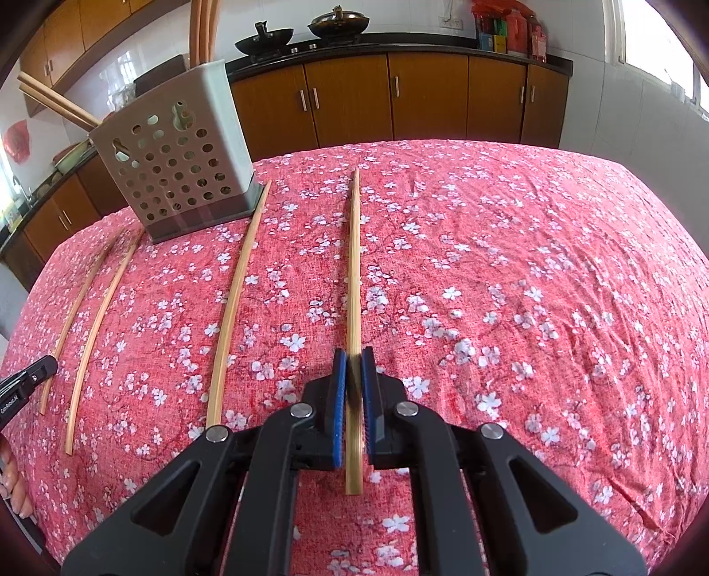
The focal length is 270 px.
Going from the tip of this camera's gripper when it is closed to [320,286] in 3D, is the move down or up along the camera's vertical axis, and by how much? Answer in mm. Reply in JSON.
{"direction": "up", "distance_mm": 38}

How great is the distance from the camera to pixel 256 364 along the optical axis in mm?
137

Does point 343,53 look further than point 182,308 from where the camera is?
Yes

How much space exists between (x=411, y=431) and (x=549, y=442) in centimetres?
8.4

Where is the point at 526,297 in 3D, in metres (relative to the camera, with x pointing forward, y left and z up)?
(0.144, -0.105, -0.006)

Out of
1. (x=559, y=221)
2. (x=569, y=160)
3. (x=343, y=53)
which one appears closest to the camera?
(x=559, y=221)

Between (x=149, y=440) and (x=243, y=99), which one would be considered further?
(x=243, y=99)

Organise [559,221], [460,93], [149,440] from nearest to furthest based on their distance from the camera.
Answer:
[149,440]
[559,221]
[460,93]

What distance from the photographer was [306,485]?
3.75 inches

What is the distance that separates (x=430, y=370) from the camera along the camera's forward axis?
126 mm

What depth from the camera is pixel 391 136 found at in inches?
48.44

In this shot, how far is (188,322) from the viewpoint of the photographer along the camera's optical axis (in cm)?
16.0

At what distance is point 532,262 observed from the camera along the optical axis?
0.528 feet

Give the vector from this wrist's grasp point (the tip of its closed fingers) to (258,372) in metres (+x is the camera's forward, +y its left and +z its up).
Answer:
(0.004, 0.051, -0.008)

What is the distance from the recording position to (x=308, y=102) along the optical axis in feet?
3.43

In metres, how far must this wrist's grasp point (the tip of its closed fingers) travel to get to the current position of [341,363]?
0.02

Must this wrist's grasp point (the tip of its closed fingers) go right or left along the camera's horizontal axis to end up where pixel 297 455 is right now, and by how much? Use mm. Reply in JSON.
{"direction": "left", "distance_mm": 17}

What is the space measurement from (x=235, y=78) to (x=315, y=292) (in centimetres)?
129.7

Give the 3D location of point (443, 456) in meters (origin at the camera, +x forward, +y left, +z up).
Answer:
(0.057, -0.023, -0.043)

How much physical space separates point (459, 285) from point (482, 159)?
209 millimetres

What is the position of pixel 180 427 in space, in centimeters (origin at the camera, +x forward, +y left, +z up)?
(11.3, 9.5, -7.6)

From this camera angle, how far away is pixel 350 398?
0.12 meters

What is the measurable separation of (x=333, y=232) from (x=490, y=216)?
128 millimetres

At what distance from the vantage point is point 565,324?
5.02 inches

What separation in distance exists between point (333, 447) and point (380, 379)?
3.6cm

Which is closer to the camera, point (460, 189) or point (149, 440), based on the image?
point (149, 440)

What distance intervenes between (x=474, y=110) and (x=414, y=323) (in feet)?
4.92
